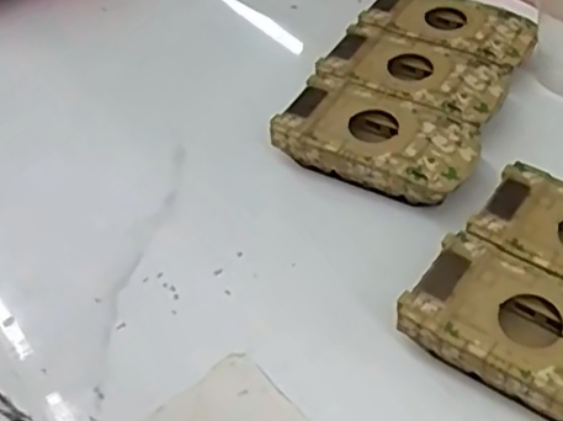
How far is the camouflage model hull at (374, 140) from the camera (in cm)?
37.6
